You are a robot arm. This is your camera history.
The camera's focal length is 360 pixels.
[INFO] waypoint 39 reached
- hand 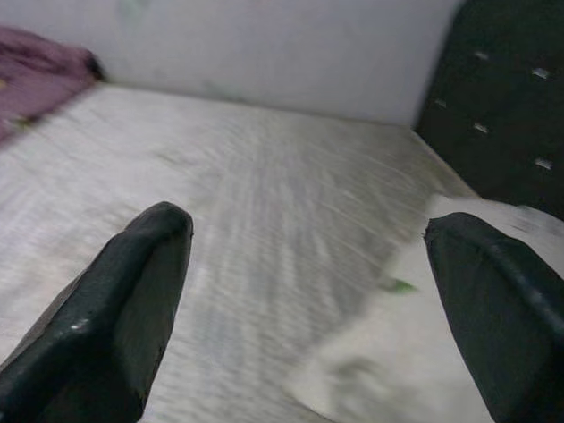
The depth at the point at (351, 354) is 43cm.
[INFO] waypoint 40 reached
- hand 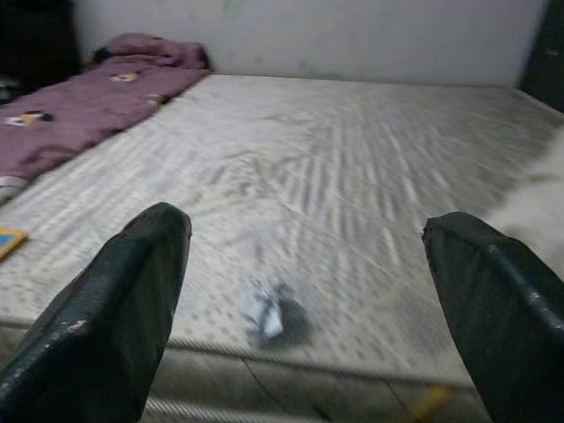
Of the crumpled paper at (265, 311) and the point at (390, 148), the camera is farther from the point at (390, 148).
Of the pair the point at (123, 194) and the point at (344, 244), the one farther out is the point at (123, 194).
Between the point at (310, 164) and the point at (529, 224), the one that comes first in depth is the point at (529, 224).
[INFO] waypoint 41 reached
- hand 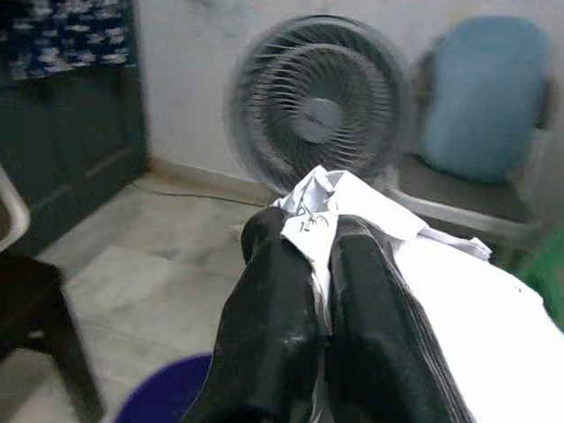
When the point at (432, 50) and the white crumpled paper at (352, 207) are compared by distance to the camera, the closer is the white crumpled paper at (352, 207).
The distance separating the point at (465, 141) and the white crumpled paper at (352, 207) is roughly 106cm.
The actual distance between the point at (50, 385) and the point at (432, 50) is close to 131cm.
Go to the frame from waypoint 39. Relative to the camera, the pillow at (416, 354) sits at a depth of 40cm.
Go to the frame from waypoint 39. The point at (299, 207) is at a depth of 84cm.
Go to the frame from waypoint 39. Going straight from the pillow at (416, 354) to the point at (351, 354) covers 7cm.
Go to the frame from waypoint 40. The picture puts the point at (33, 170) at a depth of 72cm.
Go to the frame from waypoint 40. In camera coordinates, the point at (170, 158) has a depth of 81cm.
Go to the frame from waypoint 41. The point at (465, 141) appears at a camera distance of 101cm.
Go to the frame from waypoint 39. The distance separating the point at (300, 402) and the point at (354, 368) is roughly 9cm.
